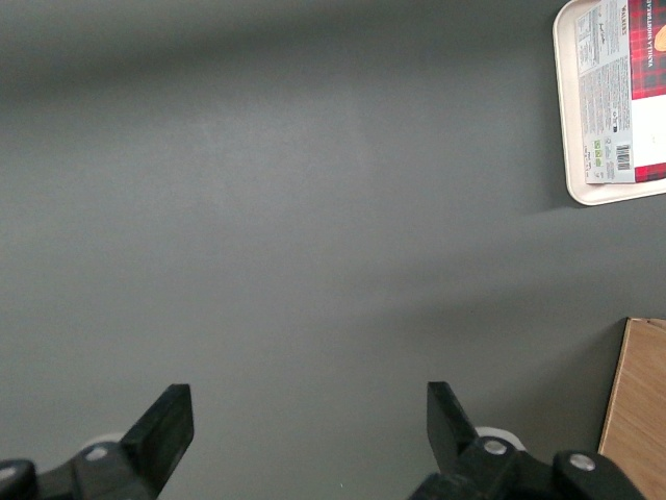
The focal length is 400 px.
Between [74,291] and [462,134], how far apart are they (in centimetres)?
58.7

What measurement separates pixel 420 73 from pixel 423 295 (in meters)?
0.294

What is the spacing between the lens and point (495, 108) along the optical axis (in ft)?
1.697

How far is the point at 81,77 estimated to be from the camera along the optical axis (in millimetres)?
530

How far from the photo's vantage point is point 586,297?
1.822 ft

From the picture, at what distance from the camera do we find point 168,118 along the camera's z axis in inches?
21.17

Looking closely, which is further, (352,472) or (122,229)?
(352,472)

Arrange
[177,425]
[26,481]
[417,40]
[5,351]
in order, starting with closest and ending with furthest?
[26,481]
[177,425]
[417,40]
[5,351]

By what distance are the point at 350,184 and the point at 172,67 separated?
27.8 centimetres

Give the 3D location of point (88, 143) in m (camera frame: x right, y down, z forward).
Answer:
(-0.337, -0.153, 0.546)

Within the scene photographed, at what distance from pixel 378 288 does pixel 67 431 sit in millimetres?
535

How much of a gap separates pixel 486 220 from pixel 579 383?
0.916 ft

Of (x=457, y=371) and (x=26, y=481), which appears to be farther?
(x=457, y=371)

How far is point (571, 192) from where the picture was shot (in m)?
0.521

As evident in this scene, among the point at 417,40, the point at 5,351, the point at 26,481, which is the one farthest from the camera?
the point at 5,351

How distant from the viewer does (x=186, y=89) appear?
0.530 meters

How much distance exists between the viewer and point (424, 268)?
22.03 inches

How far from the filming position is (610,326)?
562mm

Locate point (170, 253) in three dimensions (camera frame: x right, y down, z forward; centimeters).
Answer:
(-23.4, -0.3, 57.0)

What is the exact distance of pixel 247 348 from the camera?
593mm

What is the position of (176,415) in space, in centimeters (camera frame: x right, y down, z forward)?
(-5.0, 5.0, 12.7)

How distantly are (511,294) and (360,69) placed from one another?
364 mm

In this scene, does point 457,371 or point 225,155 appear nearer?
point 225,155
